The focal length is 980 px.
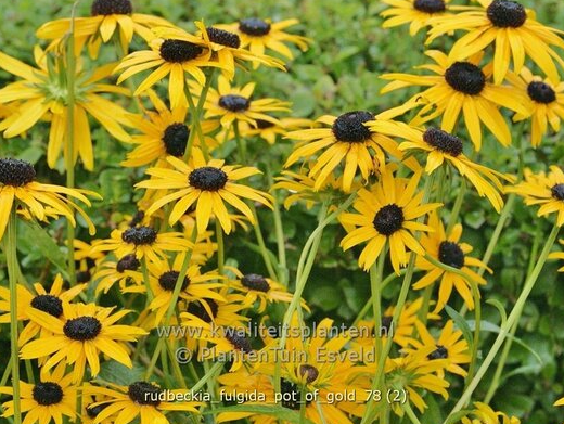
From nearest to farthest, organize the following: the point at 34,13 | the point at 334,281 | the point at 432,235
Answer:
the point at 432,235, the point at 334,281, the point at 34,13

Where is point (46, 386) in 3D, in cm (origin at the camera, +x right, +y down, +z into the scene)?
(-48, 36, 200)

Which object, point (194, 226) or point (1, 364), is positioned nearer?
point (194, 226)

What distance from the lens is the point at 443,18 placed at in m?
2.19

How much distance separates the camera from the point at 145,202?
2.18m

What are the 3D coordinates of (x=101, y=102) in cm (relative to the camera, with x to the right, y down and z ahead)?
(-43, -26, 233)

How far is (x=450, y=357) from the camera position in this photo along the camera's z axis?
236cm

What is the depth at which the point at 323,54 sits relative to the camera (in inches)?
129

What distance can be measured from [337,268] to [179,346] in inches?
27.6

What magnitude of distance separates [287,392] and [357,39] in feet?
5.50

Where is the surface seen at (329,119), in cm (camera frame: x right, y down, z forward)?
(10, -19, 204)

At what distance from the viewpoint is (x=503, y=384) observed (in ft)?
9.47

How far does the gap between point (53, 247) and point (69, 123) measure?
28 centimetres

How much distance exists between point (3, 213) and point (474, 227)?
1.47m

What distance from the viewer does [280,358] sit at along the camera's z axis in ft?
6.09

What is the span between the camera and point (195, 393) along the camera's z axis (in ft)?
6.65

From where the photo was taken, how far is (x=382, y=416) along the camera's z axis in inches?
79.2

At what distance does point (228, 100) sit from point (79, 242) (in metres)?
0.52

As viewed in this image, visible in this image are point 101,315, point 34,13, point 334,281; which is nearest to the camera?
point 101,315

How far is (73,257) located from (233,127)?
0.53 meters

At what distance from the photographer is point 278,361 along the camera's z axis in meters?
1.86

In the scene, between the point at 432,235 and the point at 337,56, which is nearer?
the point at 432,235
